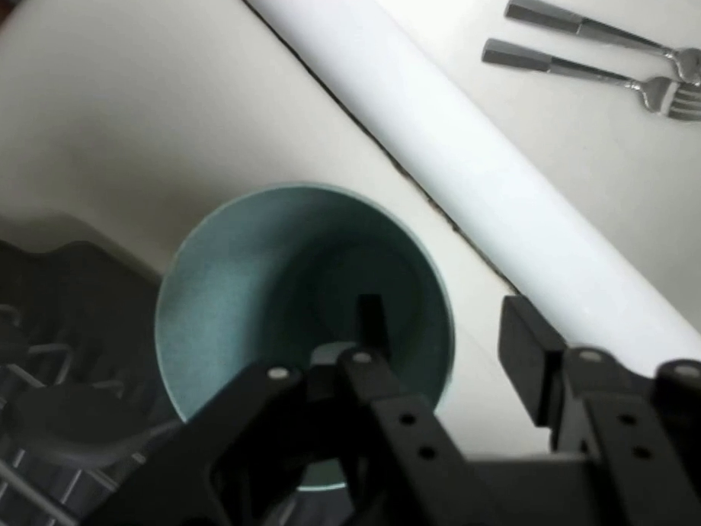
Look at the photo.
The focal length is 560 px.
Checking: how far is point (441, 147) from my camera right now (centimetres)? Roughly 26.2 cm.
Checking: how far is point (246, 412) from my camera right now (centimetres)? Roughly 10.5 cm.
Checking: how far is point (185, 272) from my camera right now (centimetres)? Roughly 16.9 cm.
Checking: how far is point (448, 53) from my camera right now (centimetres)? Roughly 44.7 cm.
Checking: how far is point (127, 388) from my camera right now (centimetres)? Roughly 28.2 cm.
